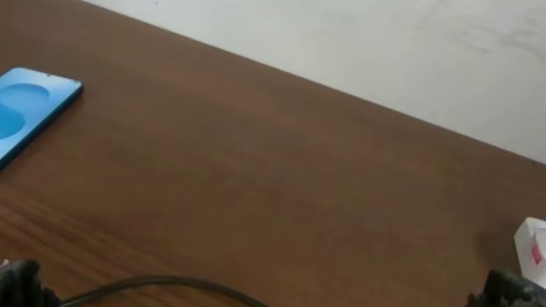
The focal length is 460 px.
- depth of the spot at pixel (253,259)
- 13.4 inches.
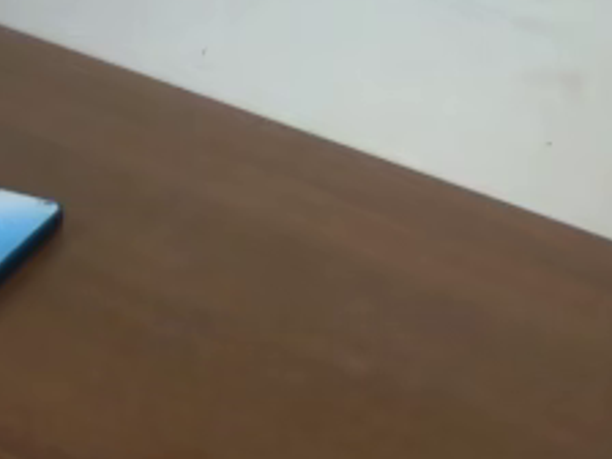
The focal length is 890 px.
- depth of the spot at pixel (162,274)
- 18.4 inches.
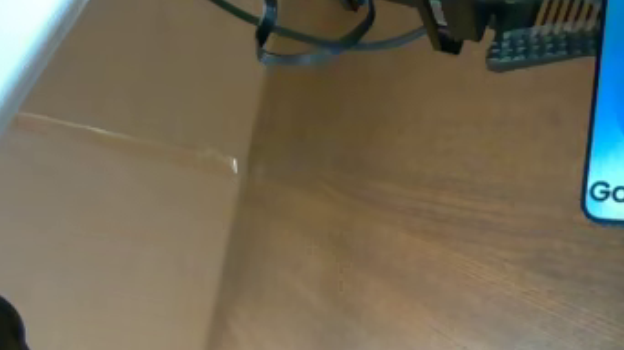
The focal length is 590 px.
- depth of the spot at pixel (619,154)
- 9.8 inches.
